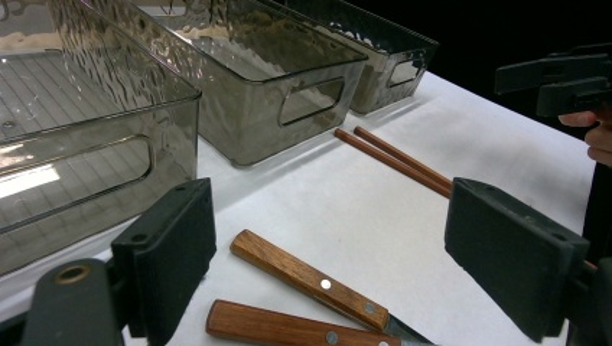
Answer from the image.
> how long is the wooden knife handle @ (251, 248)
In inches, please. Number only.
3.8
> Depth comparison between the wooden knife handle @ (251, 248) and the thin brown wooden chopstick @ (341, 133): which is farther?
thin brown wooden chopstick
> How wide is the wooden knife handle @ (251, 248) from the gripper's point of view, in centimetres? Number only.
1.5
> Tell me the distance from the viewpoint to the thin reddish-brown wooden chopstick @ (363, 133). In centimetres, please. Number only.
33.3
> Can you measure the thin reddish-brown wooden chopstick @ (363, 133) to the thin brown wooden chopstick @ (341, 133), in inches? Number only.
1.0
